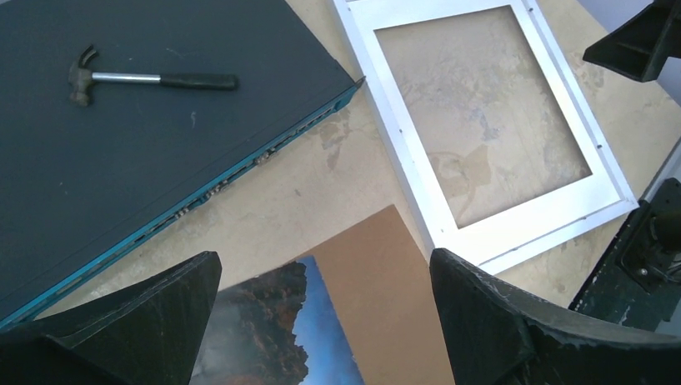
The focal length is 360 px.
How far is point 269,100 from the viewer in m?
0.422

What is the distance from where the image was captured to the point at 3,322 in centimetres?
31.6

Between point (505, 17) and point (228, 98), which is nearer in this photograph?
point (228, 98)

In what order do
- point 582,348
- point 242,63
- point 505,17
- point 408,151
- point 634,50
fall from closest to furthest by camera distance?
point 582,348 → point 634,50 → point 242,63 → point 408,151 → point 505,17

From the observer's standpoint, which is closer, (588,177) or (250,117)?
(250,117)

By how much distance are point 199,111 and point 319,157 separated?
0.152 m

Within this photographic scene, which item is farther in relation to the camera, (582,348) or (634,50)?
(634,50)

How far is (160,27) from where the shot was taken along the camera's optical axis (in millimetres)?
413

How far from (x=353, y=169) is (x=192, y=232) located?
21.1 cm

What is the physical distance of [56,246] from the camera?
1.109 feet

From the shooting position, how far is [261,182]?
1.445ft

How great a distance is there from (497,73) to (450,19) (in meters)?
0.114

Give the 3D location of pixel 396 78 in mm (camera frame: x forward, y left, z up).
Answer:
(520, -81, 165)

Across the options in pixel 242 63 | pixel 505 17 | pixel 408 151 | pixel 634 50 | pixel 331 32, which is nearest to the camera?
pixel 634 50

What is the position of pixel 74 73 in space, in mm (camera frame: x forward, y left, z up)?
(369, 274, 122)

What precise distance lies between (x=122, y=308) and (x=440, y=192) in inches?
17.01

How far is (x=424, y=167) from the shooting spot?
1.555 ft

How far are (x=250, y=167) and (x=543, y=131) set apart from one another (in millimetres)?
448

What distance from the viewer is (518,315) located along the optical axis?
0.260ft

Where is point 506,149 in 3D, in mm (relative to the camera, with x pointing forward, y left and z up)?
(532, -248, 64)

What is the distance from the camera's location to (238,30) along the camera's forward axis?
43.5 centimetres

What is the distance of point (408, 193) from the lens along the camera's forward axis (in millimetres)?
467

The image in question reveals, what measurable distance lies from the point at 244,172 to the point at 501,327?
15.26 inches
